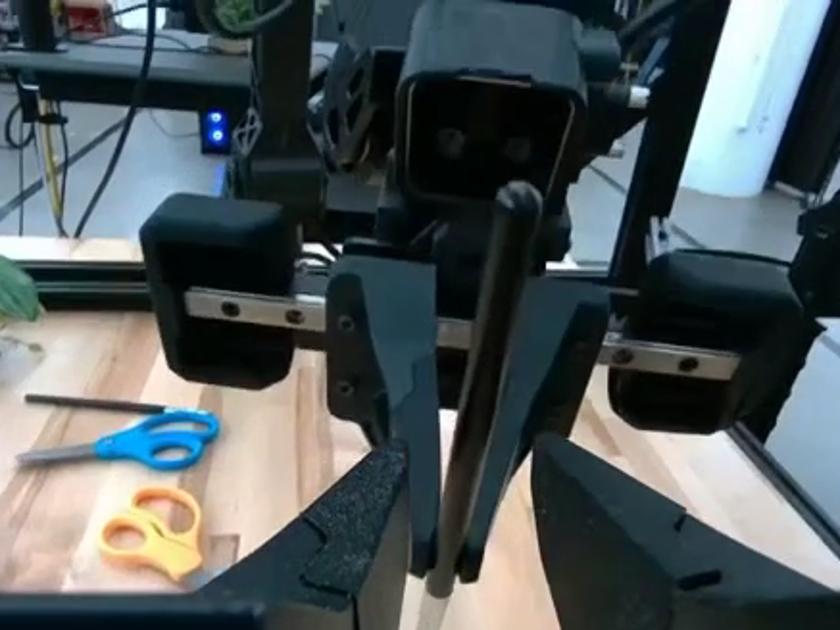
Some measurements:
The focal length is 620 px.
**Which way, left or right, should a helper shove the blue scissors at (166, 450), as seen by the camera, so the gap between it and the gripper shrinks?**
right

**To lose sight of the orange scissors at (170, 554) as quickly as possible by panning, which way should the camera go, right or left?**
right

